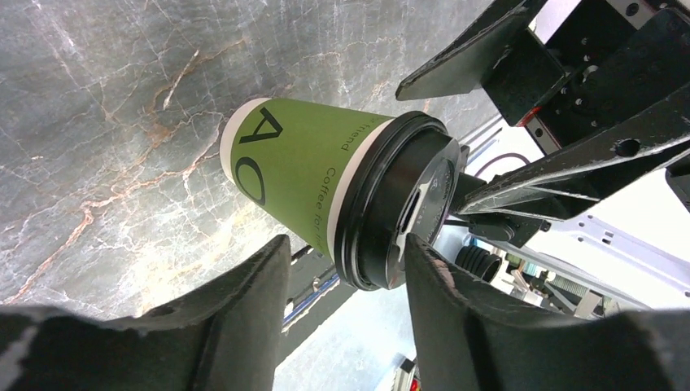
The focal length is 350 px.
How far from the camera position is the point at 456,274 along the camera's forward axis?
0.322 feet

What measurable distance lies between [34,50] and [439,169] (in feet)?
0.531

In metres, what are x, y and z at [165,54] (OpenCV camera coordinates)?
(-0.086, -0.066, 0.162)

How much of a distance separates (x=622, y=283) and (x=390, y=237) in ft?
1.280

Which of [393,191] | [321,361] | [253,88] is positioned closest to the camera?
[393,191]

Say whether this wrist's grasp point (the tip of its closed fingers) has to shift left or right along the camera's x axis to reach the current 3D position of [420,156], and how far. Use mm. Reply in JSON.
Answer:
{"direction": "right", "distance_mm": 30}

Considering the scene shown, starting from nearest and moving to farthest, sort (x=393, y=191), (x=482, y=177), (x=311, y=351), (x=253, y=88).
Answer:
(x=393, y=191), (x=253, y=88), (x=311, y=351), (x=482, y=177)

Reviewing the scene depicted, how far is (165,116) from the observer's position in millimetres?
172

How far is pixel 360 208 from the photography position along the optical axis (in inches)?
5.35

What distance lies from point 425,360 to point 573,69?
0.644ft

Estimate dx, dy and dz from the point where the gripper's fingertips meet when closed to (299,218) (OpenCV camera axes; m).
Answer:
(-0.021, -0.009, 0.010)

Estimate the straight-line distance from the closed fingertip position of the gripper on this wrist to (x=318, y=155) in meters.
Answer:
0.038

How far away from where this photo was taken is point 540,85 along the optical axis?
0.219 m

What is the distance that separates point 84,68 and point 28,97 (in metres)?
0.022

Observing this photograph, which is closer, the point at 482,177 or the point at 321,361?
the point at 321,361

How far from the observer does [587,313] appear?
2.978 ft

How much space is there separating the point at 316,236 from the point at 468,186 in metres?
0.350

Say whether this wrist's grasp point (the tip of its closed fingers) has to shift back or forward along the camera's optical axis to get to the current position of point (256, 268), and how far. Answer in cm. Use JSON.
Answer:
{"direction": "back", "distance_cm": 4.6}

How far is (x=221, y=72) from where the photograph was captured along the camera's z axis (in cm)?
18.7

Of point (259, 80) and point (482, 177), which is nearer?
point (259, 80)

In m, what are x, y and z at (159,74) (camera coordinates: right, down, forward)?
(-0.089, -0.057, 0.163)

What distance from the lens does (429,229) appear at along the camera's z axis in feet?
0.595

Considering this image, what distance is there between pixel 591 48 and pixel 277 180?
19.5 centimetres

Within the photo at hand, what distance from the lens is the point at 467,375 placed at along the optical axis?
0.070m

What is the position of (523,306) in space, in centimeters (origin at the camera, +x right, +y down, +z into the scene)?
(3.7, 2.4, 7.5)

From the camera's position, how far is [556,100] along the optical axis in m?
0.224

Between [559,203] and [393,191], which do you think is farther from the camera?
[559,203]
